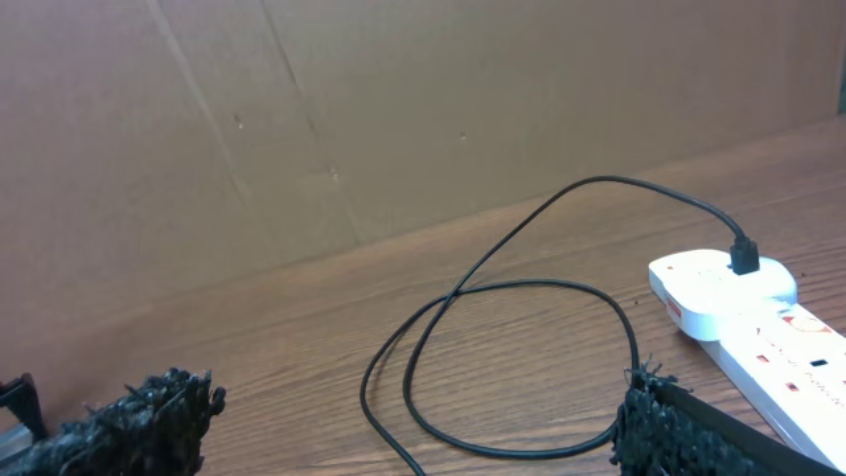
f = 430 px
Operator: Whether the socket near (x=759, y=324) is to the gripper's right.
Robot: Yes.
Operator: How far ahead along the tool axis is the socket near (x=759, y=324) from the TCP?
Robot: 15.2 cm.
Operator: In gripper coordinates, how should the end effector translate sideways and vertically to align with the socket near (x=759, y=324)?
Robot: 21.5 cm to the right and 9.2 cm down.
